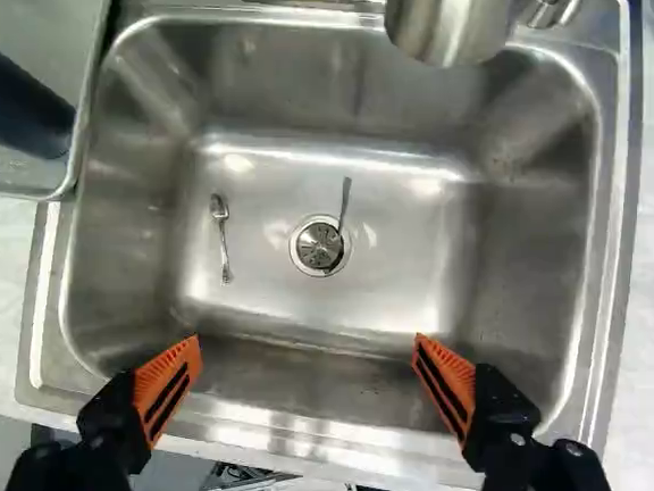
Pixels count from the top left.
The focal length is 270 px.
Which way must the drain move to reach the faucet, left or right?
right
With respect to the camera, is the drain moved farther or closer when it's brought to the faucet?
closer
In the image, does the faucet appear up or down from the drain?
up
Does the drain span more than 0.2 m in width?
Nope
